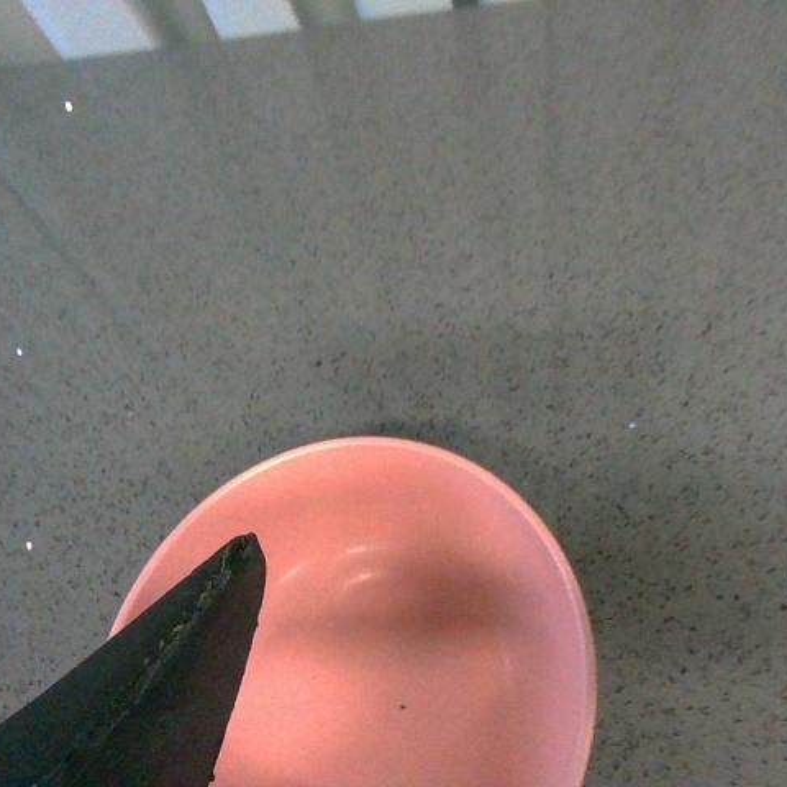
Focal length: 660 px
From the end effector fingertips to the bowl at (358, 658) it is 6.1 inches.
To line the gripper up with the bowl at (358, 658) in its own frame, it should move 1.7 inches left and 5.0 inches down.
